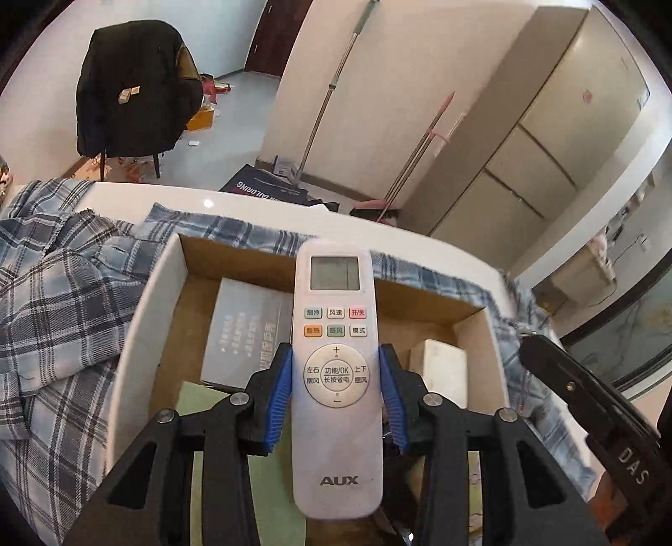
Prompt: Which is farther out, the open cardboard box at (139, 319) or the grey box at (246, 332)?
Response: It would be the grey box.

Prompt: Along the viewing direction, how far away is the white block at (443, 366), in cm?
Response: Approximately 17.2 centimeters.

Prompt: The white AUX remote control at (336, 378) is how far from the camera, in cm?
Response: 10.9 centimeters from the camera.

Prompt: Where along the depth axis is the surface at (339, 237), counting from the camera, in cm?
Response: The camera is 24.5 centimeters from the surface at (339, 237).

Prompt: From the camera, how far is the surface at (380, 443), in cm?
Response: It's roughly 10.2 centimeters from the lens.

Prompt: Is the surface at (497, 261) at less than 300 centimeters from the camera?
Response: Yes.

